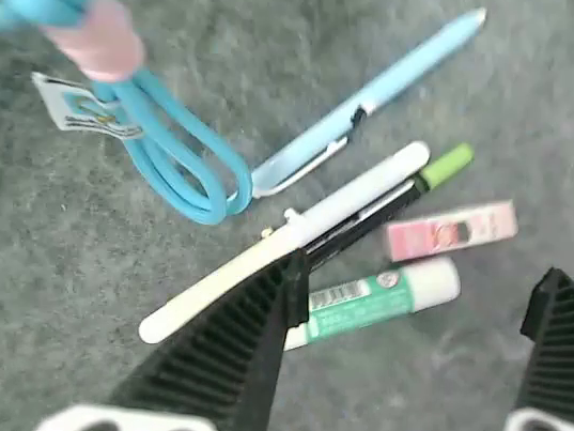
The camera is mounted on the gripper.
**What is the length of the pink eraser near 467,227 at its widest or tallest, whichever is longer? Reply in plain English.**
The length of the pink eraser near 467,227 is about 62 millimetres.

**Along the viewing direction, how far away is the pale blue pen? Reply in plain English.**
The pale blue pen is at a depth of 207 millimetres.

**Tell me how wide the pink eraser near 467,227 is. Reply in plain English.**
Measured across, the pink eraser near 467,227 comes to 17 millimetres.

**Let me know the depth of the green-and-white tube. Reply in plain English.**
Looking through the camera, the green-and-white tube is about 206 millimetres away.

**The pink eraser near 467,227 — depth? Reply in plain English.**
The camera is separated from the pink eraser near 467,227 by 215 millimetres.

